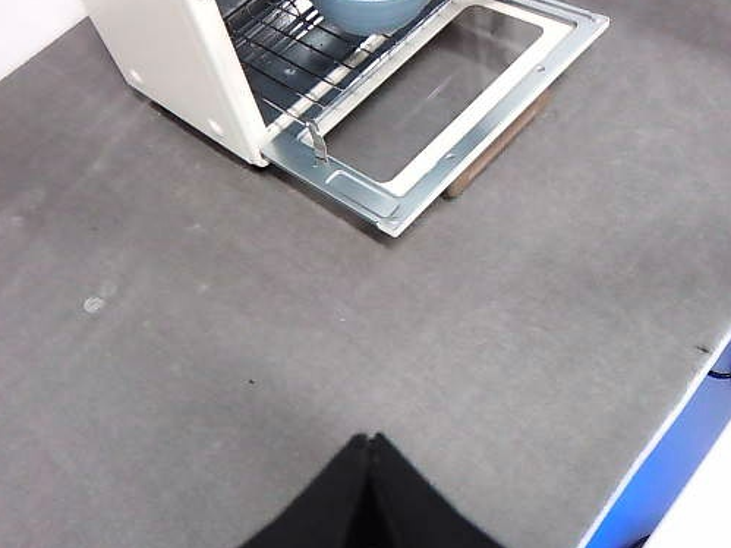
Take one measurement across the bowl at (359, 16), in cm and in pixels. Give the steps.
Physical size ≈ 9.6 cm
Edge pixels: (312, 2), (427, 2)
Size in pixels = 427 - 312 = 115 px
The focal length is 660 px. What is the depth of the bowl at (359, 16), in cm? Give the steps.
Depth = focal length × physical size / size in pixels = 660 × 9.6 / 115 = 55.1 cm
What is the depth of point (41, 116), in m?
0.714
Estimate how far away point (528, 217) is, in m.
0.549
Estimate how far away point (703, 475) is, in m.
0.426
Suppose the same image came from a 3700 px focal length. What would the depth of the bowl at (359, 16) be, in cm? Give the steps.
Depth = focal length × physical size / size in pixels = 3700 × 9.6 / 115 = 308.9 cm
